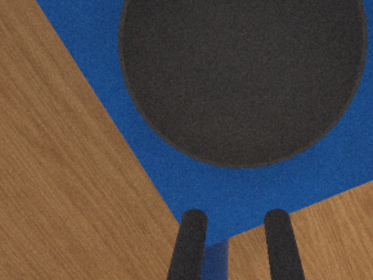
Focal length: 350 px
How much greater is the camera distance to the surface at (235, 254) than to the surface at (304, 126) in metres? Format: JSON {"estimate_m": 0.842}
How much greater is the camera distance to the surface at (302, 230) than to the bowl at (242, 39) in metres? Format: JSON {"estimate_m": 0.778}
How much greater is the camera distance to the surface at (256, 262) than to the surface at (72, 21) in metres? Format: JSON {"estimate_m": 0.824}
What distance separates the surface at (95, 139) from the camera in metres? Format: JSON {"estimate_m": 0.992}
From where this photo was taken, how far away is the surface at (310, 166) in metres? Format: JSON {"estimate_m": 0.271}
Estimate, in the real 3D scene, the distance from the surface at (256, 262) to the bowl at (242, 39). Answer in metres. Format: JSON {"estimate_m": 0.976}
